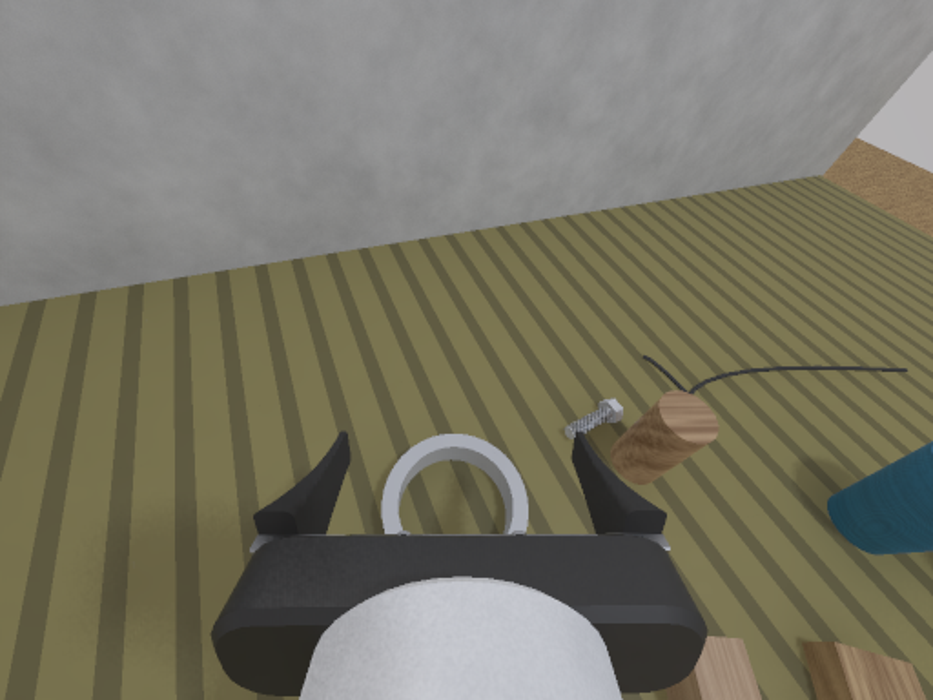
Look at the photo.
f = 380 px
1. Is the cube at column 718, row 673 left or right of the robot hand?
right
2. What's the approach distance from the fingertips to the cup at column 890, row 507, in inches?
1.9 in
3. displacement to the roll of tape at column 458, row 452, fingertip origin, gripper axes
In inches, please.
left by 0.1 in, down by 3.0 in and forward by 3.3 in
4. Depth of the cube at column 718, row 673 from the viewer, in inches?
7.9 in
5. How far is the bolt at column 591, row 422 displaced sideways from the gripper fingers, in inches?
right by 4.2 in
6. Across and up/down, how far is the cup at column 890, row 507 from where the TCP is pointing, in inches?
right by 11.5 in and down by 3.7 in
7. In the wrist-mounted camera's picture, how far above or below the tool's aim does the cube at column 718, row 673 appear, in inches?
down by 5.1 in
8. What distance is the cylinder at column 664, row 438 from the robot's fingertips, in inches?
6.1 in
